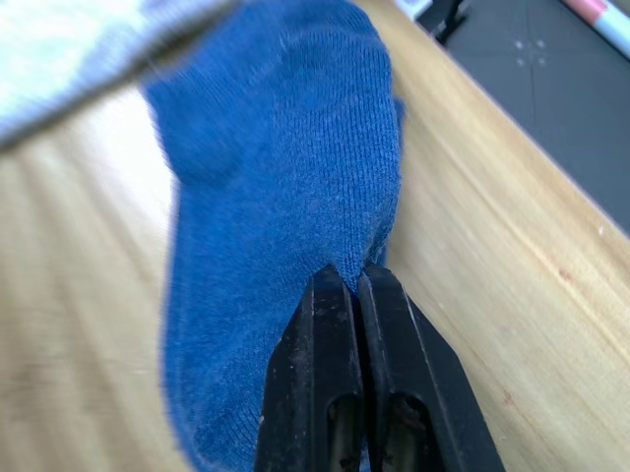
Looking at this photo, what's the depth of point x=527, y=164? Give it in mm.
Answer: 158 mm
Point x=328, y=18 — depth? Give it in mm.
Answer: 142 mm
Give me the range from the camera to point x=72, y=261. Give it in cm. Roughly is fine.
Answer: 17 cm
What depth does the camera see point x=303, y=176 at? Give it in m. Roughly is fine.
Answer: 0.12 m
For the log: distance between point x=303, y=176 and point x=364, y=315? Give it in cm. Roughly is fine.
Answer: 6 cm
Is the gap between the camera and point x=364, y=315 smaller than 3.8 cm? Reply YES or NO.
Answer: NO
